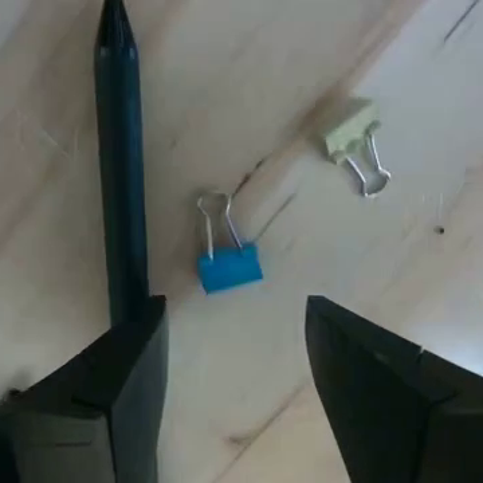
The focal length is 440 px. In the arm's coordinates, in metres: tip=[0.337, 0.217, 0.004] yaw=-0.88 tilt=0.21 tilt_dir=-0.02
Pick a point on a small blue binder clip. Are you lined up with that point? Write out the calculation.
Small blue binder clip: pixel (227, 266)
Going straight down, the gripper lands at: (240, 304)
Offset right in the image ≈ -0.004 m
Offset up in the image ≈ 0.012 m
Image right, in the arm's axes = (cos(yaw), sin(yaw)) = (cos(-0.88), sin(-0.88)) = (0.637, -0.771)
Image up, in the arm's axes = (-sin(yaw), cos(yaw)) = (0.771, 0.637)
Move = offset right × image right + offset up × image up = -0.004 × (0.637, -0.771) + 0.012 × (0.771, 0.637) = (0.007, 0.011) m
Goal = tip + move = (0.337, 0.217) + (0.007, 0.011) = (0.344, 0.228) m
Distance to move = √(0.007² + 0.011²) = 0.013 m
Lined up (within 0.02 m)? 0.013 < 0.02, so yes
